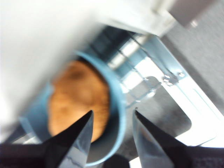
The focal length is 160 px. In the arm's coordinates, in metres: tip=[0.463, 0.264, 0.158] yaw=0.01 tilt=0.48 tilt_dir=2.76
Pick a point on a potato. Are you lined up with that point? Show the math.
Potato: at (79, 99)
Where the gripper would land: (116, 112)
Offset right in the picture ≈ -0.036 m
Offset up in the picture ≈ 0.008 m
Picture right, in the arm's axes = (cos(yaw), sin(yaw)) = (cos(0.01), sin(0.01)) = (1.000, 0.010)
Picture up, in the arm's axes = (-sin(yaw), cos(yaw)) = (-0.010, 1.000)
Move = offset right · picture right + offset up · picture up = -0.036 · (1.000, 0.010) + 0.008 · (-0.010, 1.000) = (-0.036, 0.008) m
New position = tip + move = (0.463, 0.264) + (-0.036, 0.008) = (0.427, 0.272) m
Length of the move = √((-0.036)² + 0.008²) = 0.037 m
Lined up (within 0.02 m)? 0.037 ≥ 0.02, so no
